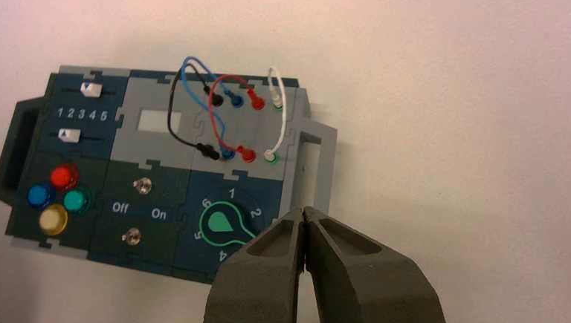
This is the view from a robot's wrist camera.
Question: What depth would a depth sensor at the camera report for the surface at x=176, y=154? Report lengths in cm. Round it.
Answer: About 34 cm

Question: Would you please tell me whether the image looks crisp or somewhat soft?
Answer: The image looks somewhat soft, with fine details slightly blurred.

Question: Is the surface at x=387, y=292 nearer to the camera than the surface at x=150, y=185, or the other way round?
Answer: The surface at x=387, y=292

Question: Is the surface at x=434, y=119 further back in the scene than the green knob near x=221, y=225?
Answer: Yep

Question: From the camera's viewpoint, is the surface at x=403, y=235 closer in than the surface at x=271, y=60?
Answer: Yep

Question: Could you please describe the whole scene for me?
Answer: A dark and grey control panel with handles on its sides rests on a plain, pale surface. It carries coloured buttons, sliders, toggle switches, a dial and several plugged-in wires. The dark fingers of a gripper reach in from the bottom edge of the photo.

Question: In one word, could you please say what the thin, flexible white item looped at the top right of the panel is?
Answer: Wire

